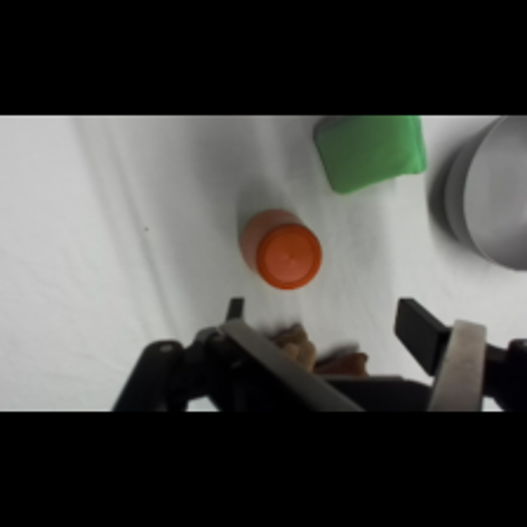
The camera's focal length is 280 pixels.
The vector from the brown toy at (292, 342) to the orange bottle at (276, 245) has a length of 143 millimetres.
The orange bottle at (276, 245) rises 94 millimetres from the tabletop.
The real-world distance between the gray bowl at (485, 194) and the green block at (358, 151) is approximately 186 millimetres.
